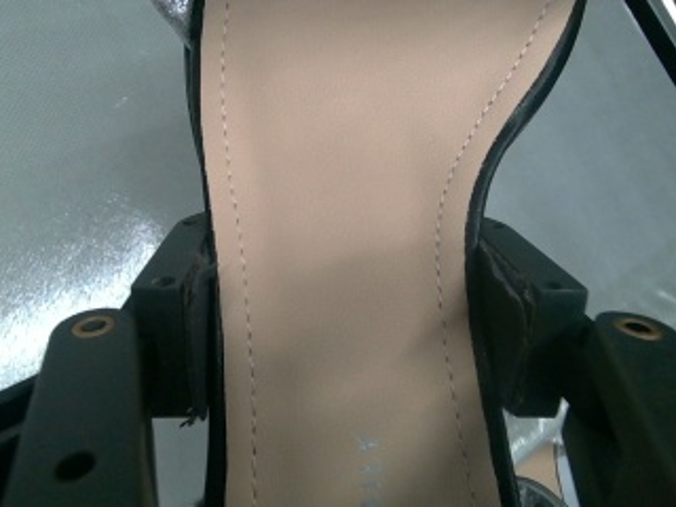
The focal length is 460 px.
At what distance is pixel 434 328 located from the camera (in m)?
0.090

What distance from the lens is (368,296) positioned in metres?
0.089

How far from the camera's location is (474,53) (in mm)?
85

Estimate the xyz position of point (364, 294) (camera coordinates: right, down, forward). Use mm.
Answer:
(5, 8, 89)

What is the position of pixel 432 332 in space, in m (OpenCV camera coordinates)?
(0.018, 0.015, 0.090)

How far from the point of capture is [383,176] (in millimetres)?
85

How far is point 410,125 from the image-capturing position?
0.085 m

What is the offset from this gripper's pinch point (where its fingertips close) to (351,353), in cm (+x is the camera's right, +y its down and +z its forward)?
(0.4, 2.4, -1.9)

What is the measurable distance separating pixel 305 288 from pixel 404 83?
0.042m

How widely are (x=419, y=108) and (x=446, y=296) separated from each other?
0.117 ft

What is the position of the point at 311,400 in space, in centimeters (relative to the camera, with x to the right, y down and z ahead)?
(-0.5, 2.8, 8.8)

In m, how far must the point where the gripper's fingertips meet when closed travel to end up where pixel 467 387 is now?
0.044

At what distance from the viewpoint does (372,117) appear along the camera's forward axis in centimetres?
8.4

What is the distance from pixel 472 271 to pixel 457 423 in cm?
2.9

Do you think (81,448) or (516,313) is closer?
(81,448)

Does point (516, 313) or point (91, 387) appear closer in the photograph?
point (91, 387)

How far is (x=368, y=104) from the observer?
3.30 inches

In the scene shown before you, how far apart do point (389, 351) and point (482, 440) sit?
2.4 cm

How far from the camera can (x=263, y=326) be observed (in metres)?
0.087

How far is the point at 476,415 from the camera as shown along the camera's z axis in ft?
0.288

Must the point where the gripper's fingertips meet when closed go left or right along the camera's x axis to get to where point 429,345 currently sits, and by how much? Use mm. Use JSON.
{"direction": "right", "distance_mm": 19}

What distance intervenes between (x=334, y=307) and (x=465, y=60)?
0.169ft

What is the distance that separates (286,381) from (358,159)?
0.144ft

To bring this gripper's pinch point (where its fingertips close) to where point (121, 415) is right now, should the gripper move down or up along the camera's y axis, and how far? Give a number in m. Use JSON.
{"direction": "down", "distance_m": 0.023}

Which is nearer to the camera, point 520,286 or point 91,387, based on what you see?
point 91,387
